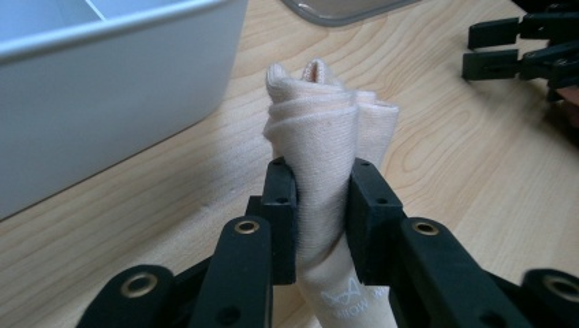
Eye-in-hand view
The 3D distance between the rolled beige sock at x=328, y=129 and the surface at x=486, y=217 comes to 6.7 inches.
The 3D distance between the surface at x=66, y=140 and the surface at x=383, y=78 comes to 8.2 inches.
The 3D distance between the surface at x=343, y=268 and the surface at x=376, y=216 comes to 1.1 inches.
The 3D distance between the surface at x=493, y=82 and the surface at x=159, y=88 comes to 12.0 inches.
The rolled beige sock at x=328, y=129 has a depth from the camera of 3.3 inches.
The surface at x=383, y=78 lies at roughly 9.2 inches from the camera.
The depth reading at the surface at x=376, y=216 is 2.9 inches.
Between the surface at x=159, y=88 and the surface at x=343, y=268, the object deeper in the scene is the surface at x=159, y=88.
